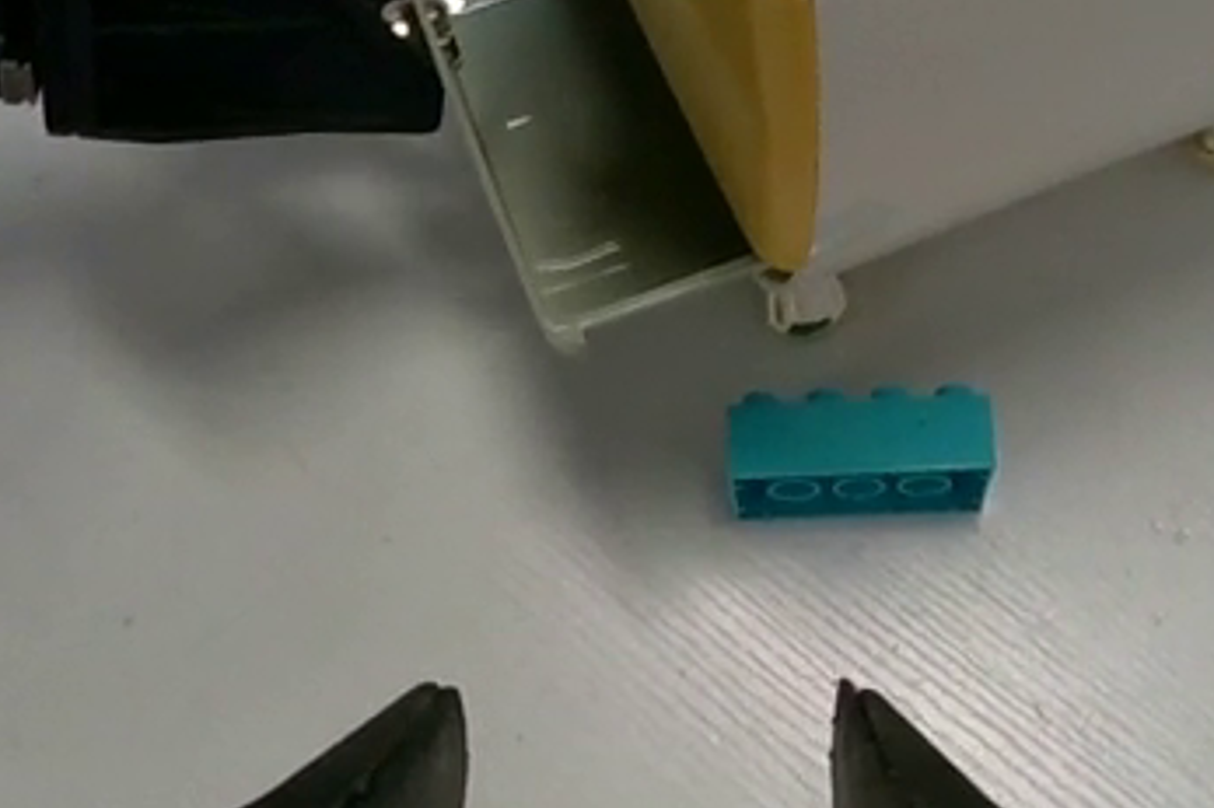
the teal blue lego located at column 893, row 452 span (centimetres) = 6.3
